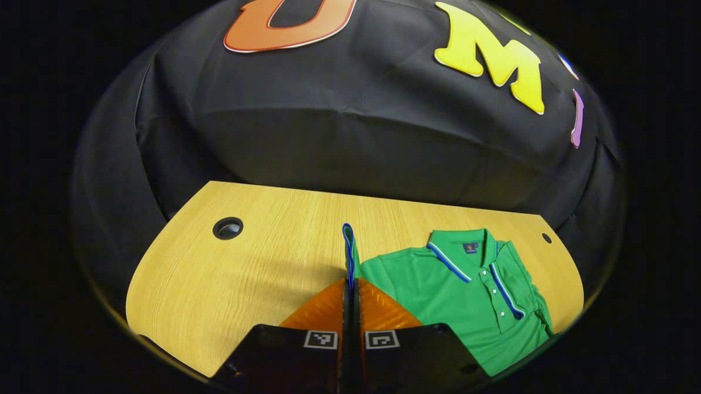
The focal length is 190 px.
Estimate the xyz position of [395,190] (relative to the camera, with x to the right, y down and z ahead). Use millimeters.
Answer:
(95, -16, 387)

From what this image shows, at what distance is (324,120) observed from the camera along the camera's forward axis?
297 millimetres

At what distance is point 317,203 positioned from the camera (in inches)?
13.47

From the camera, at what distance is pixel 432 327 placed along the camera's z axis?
6.0cm

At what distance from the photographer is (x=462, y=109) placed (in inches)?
10.64

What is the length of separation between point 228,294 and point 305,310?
13.9 centimetres

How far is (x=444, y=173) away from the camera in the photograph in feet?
1.174

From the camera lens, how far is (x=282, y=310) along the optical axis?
15.5 cm

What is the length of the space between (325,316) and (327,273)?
135 millimetres

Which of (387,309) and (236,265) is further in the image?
(236,265)

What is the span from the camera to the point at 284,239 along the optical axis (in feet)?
0.829

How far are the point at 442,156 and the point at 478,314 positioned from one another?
324 mm

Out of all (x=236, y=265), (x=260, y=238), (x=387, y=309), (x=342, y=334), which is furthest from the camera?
(x=260, y=238)

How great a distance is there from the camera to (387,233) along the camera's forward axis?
0.297 metres

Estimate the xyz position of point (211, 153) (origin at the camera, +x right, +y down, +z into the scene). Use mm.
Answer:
(-307, -112, 319)

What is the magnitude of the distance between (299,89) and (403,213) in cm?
32.4

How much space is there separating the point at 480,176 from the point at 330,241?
1.209ft

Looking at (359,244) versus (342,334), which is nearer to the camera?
(342,334)

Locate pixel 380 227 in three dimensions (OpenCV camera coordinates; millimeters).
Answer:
(50, 59, 308)

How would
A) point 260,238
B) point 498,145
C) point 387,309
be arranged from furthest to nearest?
point 498,145 → point 260,238 → point 387,309

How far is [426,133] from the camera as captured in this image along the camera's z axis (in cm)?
30.7

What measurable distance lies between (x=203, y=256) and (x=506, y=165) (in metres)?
0.627

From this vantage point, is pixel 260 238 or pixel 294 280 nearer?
pixel 294 280
